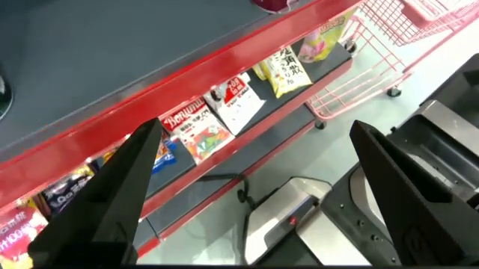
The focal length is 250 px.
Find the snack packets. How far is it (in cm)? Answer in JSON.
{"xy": [224, 112], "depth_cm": 66.2}
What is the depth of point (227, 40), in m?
0.263
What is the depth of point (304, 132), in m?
1.214
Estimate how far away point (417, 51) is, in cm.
162.7
